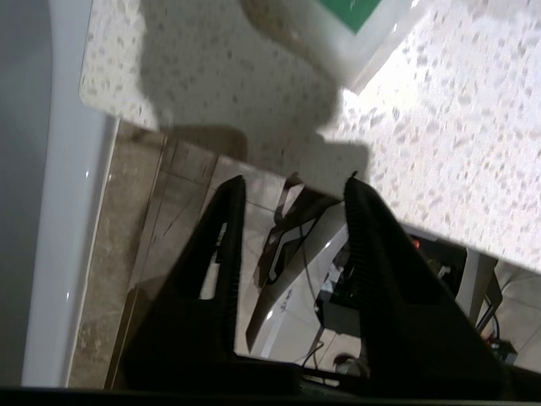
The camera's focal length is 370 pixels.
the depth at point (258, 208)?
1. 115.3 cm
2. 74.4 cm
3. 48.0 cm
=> 1. 115.3 cm
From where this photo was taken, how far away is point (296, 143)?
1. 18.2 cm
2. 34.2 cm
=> 1. 18.2 cm
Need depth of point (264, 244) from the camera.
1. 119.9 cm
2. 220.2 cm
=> 1. 119.9 cm
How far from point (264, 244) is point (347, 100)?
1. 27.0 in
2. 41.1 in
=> 2. 41.1 in
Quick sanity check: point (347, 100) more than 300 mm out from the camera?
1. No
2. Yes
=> 1. No
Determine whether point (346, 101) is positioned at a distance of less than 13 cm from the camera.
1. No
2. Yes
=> 1. No
